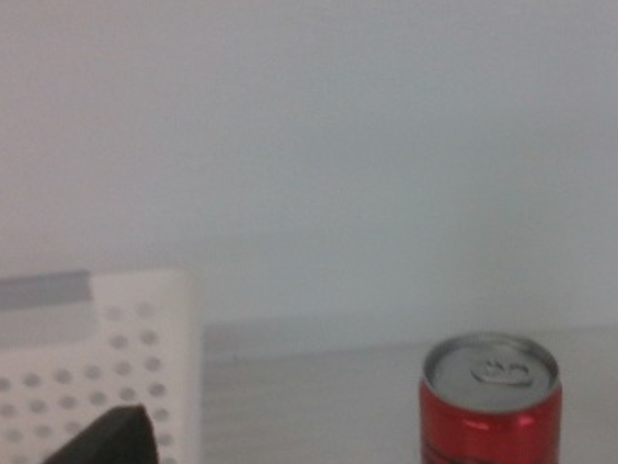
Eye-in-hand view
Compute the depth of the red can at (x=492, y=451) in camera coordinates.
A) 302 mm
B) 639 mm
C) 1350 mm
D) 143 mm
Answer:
A
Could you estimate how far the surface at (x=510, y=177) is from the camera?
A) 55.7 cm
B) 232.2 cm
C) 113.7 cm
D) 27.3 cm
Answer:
A
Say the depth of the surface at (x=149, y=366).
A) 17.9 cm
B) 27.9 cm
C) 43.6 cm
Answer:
C
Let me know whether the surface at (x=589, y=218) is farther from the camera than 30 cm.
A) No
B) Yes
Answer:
B
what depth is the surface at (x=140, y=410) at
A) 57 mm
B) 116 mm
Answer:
B
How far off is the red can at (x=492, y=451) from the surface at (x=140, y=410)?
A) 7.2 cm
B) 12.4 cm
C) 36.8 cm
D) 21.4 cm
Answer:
D
